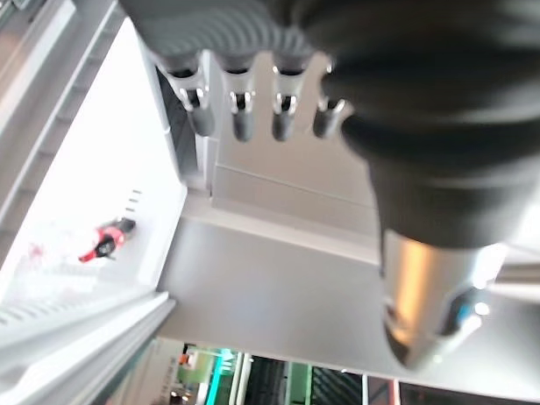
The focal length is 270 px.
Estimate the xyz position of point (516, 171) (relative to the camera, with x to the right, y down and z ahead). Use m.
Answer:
(0.047, -0.006, 0.052)

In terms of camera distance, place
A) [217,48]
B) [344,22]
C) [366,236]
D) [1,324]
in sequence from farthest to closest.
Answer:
[366,236], [1,324], [217,48], [344,22]

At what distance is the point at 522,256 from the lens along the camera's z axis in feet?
2.344

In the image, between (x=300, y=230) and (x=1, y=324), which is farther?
(x=300, y=230)

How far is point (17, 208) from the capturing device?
17.0cm

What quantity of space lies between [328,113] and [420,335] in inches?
4.61

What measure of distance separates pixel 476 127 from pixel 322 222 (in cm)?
74.7

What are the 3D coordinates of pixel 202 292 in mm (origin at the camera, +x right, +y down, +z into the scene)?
(-179, 240, 724)

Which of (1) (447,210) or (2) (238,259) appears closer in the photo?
(1) (447,210)

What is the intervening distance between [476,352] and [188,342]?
2.810 ft

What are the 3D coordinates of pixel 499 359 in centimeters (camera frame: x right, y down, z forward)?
(71.7, 49.2, 82.6)

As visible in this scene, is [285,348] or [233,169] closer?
[233,169]

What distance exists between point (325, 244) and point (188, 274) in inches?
16.23

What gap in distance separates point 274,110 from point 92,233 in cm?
48.9

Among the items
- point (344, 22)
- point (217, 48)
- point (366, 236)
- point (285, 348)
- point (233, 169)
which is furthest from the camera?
point (366, 236)

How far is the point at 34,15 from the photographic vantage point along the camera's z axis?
0.220 meters

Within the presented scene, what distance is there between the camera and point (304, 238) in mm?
834

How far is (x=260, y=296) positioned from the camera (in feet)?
2.466

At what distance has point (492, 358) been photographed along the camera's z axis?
82.2cm

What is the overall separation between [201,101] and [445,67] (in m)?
0.122

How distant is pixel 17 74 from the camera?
0.649 feet

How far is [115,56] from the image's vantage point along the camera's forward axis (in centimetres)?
23.1

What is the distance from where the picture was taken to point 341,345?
29.59 inches
